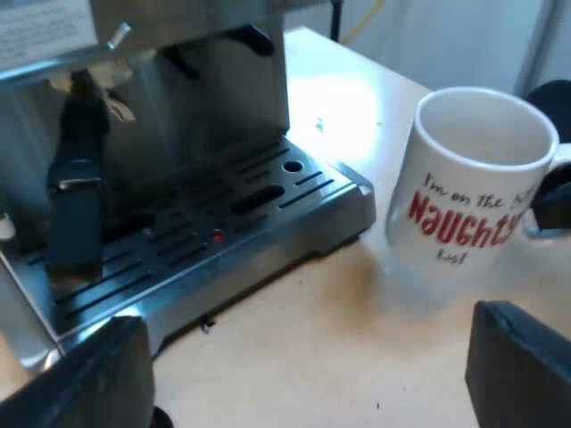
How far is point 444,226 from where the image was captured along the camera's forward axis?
0.319 m

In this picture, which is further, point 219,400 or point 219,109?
point 219,109

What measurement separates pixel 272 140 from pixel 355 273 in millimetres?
159

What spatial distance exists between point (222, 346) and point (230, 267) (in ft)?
0.206

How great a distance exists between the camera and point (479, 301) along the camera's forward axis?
0.115 m

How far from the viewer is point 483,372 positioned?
0.370 feet

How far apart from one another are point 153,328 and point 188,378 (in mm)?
48

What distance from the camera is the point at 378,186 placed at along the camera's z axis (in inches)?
23.26

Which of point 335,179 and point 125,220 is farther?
point 335,179

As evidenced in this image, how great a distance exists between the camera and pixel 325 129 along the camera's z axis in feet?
2.204

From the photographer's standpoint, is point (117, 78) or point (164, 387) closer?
point (117, 78)

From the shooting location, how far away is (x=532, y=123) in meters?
0.323

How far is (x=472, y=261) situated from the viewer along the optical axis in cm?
34.0

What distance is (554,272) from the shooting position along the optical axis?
50.7 cm

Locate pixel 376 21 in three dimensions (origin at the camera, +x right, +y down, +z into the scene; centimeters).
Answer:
(24.5, -60.1, 158.7)

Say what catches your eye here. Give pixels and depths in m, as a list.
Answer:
- white mug (468, 187): 0.294 m
- dark handle (76, 196): 0.245 m

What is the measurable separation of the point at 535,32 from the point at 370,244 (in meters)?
0.974

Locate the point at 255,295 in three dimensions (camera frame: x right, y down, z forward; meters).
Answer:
(-0.032, 0.058, 0.464)
